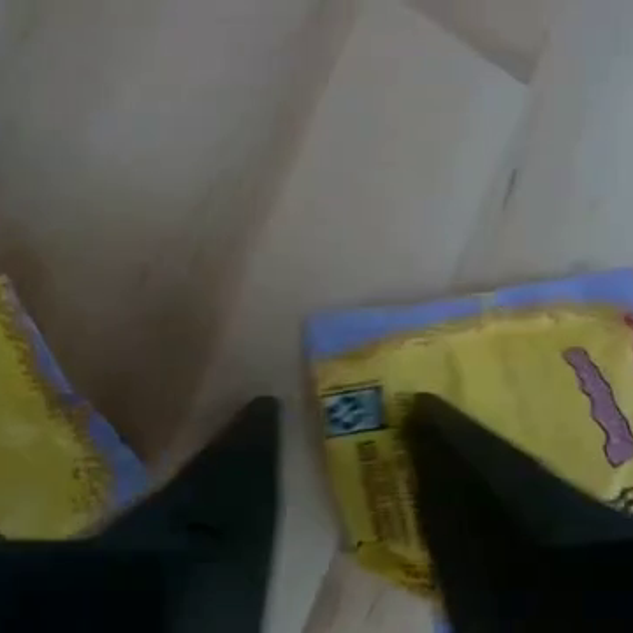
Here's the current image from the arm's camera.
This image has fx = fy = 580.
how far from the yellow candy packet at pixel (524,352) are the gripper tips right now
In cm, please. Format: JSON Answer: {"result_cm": 4.0}
